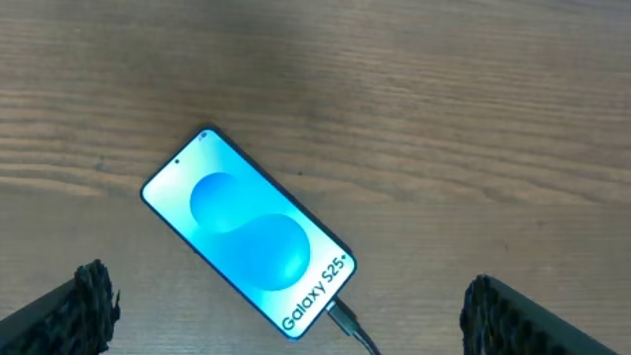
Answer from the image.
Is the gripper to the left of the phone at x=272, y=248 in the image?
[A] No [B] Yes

[A]

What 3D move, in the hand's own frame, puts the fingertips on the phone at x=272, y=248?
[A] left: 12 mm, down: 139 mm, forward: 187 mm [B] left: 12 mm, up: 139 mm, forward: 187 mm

[A]

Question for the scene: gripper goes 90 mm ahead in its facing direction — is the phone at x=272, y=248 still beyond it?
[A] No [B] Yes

[B]

